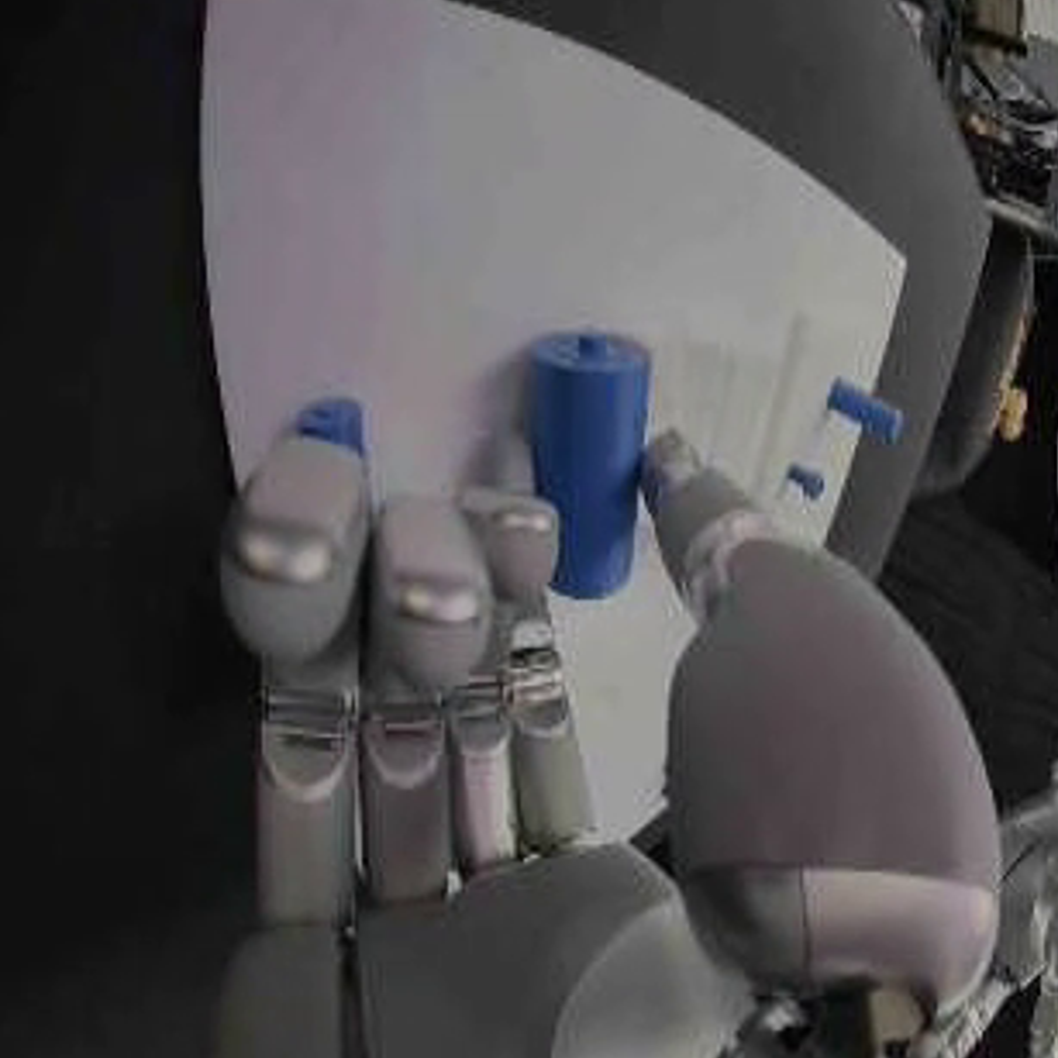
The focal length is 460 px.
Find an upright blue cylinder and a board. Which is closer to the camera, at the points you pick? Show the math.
Upright blue cylinder: at (591, 442), depth ≈ 11.6 cm
Board: at (435, 167), depth ≈ 8.4 cm
Compare the depths: 8.4 < 11.6
Answer: board
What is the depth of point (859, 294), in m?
0.225
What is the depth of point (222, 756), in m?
0.112
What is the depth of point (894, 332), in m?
0.295
